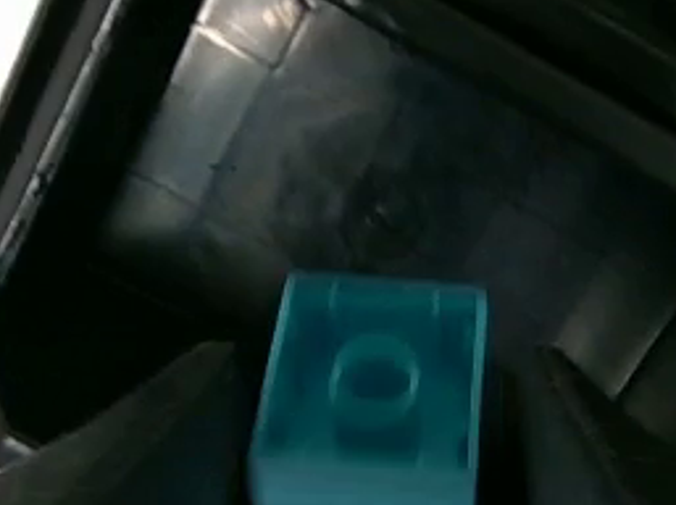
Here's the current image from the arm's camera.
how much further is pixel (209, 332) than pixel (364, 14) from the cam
4 in
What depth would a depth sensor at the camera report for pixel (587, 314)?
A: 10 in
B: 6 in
A
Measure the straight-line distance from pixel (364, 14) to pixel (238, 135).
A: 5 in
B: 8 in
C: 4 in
C
